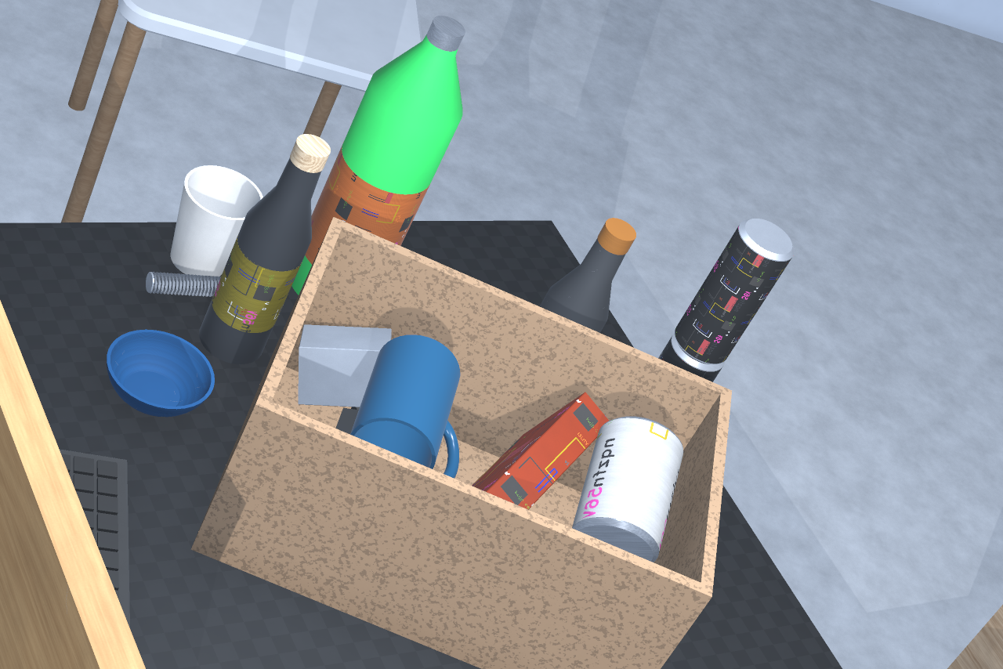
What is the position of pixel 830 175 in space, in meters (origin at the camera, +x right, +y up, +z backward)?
(0.674, 0.327, -3.933)

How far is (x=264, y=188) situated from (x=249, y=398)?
59.11 inches

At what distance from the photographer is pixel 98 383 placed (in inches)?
64.18

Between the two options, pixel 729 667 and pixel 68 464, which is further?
pixel 729 667

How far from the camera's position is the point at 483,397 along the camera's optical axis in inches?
67.69

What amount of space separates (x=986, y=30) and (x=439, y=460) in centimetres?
337.5

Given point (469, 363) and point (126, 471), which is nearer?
point (126, 471)

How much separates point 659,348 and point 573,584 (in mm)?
1789

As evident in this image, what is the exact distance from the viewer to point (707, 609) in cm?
172.4

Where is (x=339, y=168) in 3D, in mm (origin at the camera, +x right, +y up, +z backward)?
(-147, 151, -1742)

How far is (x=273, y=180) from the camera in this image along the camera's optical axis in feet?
10.425

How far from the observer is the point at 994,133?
4.376m

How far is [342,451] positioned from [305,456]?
3.1 cm

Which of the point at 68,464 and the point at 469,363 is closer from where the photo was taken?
the point at 68,464

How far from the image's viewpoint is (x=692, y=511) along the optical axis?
1601mm

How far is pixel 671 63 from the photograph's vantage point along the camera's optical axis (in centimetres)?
401.5

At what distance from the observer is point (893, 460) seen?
3.292 m
